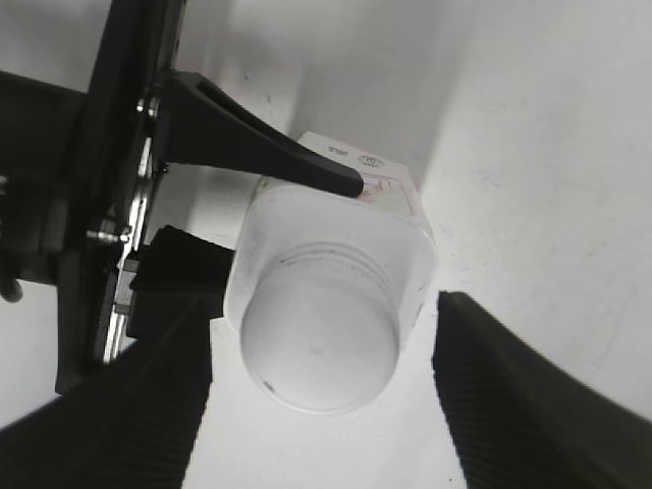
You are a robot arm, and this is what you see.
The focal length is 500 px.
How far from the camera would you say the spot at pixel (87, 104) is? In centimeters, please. 14.6
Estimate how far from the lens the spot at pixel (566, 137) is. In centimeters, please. 21.7
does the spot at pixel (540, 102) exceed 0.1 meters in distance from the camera Yes
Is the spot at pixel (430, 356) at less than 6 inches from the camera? No
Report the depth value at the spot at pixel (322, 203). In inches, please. 5.6
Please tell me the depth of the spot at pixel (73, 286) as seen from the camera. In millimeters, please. 163
